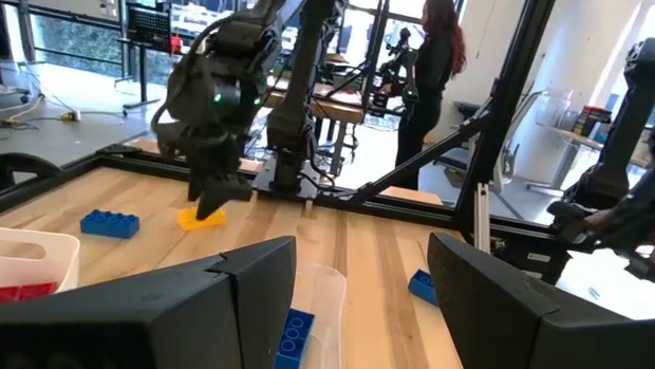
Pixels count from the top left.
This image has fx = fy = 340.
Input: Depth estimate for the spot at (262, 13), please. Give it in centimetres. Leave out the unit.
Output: 45.1
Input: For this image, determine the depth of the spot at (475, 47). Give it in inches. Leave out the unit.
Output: 163.7
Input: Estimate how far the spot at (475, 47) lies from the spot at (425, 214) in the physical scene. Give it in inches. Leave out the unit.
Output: 164.8
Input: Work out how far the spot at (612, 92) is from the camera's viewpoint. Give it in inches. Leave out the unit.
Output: 142.4
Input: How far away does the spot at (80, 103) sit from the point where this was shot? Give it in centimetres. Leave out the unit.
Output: 362.2
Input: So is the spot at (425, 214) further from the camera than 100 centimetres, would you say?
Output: Nope.
